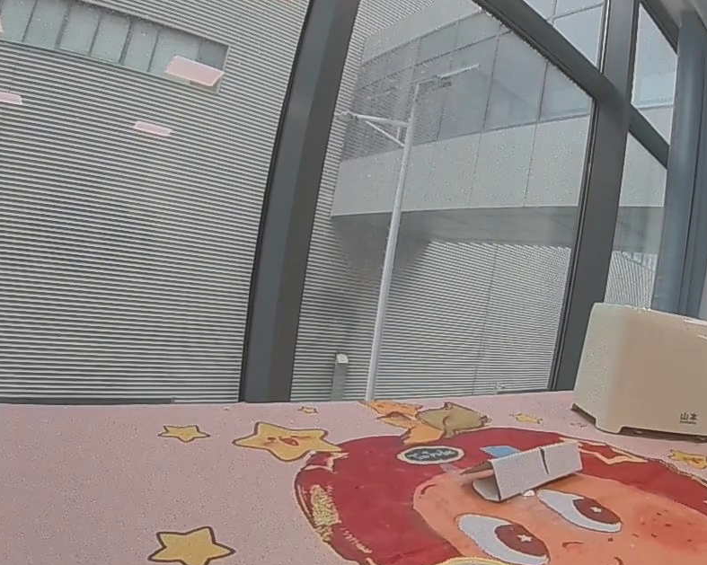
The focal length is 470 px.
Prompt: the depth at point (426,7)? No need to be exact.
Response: 1.4 metres

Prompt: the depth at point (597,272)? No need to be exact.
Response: 2.0 metres

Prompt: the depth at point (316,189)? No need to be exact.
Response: 1.1 metres

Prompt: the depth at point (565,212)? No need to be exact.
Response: 1.9 metres

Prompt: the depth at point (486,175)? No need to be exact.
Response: 1.6 metres

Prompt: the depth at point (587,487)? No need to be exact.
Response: 0.3 metres

